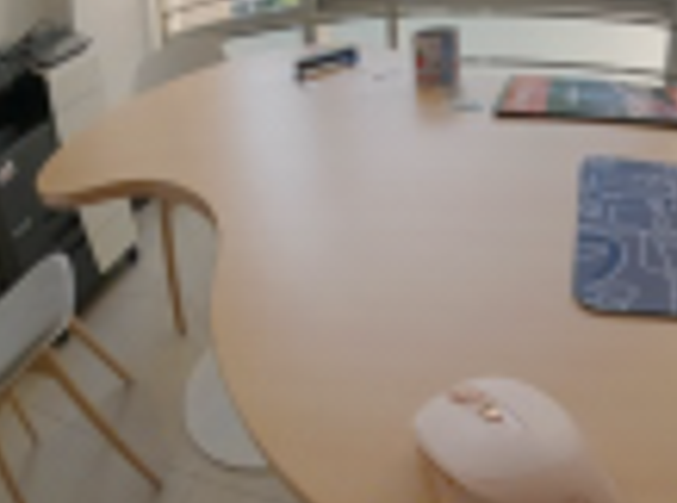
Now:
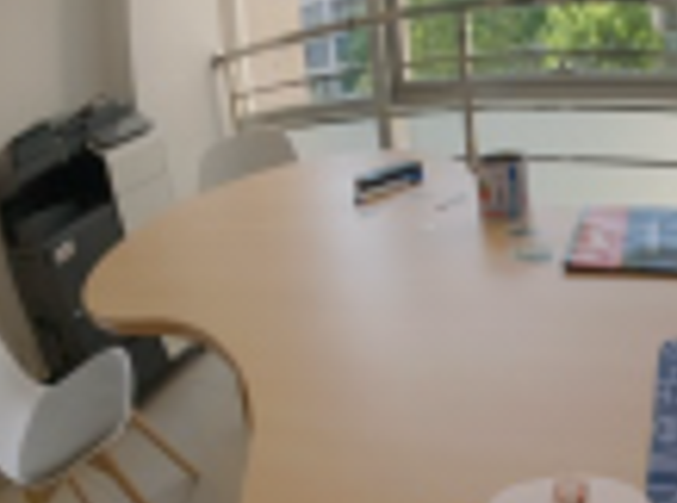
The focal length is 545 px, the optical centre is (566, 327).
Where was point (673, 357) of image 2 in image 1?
[593, 167]
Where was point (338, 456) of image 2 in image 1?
[302, 240]
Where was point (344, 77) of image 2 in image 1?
out of view
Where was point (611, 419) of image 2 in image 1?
[543, 204]
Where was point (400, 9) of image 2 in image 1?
out of view
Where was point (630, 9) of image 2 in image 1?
out of view
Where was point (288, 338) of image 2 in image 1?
[246, 172]
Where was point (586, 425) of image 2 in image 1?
[522, 208]
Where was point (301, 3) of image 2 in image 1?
out of view
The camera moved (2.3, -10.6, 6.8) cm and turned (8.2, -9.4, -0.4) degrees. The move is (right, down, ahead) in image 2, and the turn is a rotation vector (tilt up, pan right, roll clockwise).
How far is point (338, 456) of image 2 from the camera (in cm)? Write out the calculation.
In image 1: (302, 240)
Lens distortion: too large to triangulate
Estimated depth ≈ 36.6 cm
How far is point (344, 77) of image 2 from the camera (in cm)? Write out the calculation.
In image 1: out of view, so can't triangulate
Estimated depth ≈ 216.3 cm
